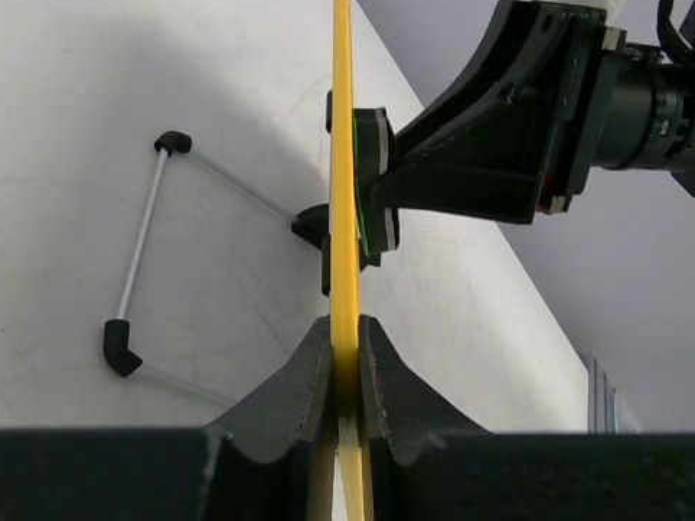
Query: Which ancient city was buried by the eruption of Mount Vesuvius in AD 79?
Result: Pompeii was buried by that eruption, along with nearby Herculaneum.
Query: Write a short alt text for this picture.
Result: Two black robot grippers at a yellow-edged object above a pale surface with a rod frame on it.
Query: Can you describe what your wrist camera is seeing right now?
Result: My gripper is holding a thin yellow-edged object upright over a pale surface, with another black gripper touching it from the right and a frame of grey rods with black corner pieces lying to the left.
Query: Compute the depth of pixel 104,308 in camera coordinates.
Result: 24.6 centimeters
